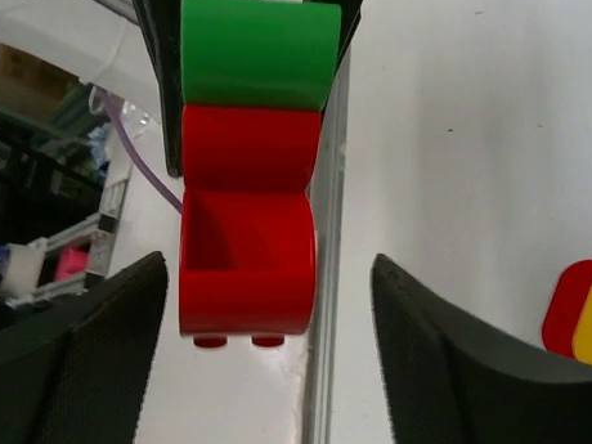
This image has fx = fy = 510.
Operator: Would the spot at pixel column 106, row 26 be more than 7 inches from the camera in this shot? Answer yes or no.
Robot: Yes
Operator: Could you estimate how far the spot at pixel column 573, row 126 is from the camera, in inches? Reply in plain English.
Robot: Along the camera's viewing axis, the spot at pixel column 573, row 126 is 14.0 inches out.
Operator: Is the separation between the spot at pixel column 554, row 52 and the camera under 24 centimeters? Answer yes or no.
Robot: No
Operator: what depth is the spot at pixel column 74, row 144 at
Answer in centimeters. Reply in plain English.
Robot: The camera sees the spot at pixel column 74, row 144 at a depth of 315.6 centimeters.
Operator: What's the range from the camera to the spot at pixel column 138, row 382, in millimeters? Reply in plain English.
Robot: From where the picture was taken, the spot at pixel column 138, row 382 is about 124 millimeters away.
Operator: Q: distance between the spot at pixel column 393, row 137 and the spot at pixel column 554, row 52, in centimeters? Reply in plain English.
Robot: The distance from the spot at pixel column 393, row 137 to the spot at pixel column 554, row 52 is 15.1 centimeters.
